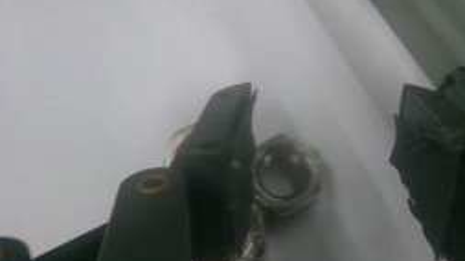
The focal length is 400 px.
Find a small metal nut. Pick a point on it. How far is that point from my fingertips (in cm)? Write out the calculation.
Where the fingertips would meet: at (317, 118), depth ≈ 11.2 cm
Small metal nut: at (287, 173), depth ≈ 12.1 cm
Ahead = object depth − fingertip depth = 12.1 − 11.2 = 0.9 cm
Right of the fingertips ≈ -0.8 cm
Down from the fingertips ≈ 1.7 cm
Distance = √(ahead² + right² + down²) = √(0.9² + (-0.8)² + 1.7²) = 2.1 cm
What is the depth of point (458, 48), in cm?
10.6
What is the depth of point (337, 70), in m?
0.14
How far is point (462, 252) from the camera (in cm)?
7.0
